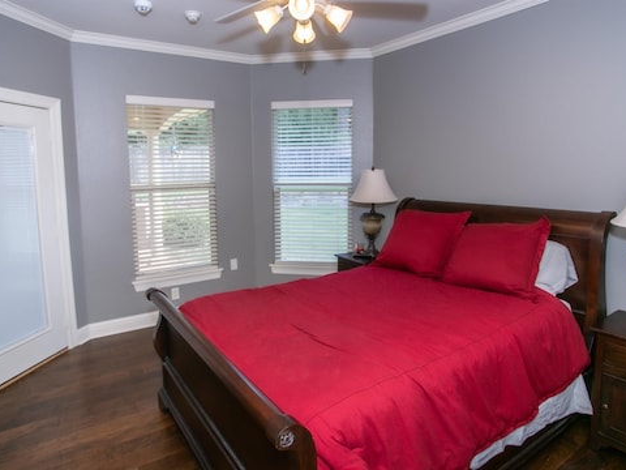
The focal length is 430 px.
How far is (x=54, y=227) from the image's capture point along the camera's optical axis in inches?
137

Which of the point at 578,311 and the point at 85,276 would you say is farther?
the point at 85,276

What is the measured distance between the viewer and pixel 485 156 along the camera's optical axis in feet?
11.1

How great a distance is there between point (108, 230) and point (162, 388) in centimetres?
174

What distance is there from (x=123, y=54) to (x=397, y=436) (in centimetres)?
378

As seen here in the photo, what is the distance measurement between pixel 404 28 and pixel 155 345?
3106 mm

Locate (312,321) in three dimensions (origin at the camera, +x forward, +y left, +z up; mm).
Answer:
(2248, 4, -452)

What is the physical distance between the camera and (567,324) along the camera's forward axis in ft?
7.98

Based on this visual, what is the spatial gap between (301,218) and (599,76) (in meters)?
2.80

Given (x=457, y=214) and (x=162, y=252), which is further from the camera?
(x=162, y=252)

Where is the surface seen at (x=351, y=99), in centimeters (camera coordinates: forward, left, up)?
(433, -39, 135)

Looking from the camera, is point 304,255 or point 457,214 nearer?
point 457,214

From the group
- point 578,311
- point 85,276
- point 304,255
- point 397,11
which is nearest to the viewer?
point 578,311

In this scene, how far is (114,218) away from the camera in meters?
3.91

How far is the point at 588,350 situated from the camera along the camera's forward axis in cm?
254

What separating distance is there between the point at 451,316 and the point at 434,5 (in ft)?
7.39

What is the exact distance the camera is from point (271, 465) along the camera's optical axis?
1.48 metres

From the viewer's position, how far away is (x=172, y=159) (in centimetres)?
415

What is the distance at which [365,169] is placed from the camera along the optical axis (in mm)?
4396

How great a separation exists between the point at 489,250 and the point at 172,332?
6.65 ft

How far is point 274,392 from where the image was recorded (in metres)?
1.59

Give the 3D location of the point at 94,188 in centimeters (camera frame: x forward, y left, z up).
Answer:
(379, 193, 41)

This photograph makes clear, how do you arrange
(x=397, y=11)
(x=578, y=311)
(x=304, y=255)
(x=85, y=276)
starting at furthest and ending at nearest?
1. (x=304, y=255)
2. (x=85, y=276)
3. (x=397, y=11)
4. (x=578, y=311)
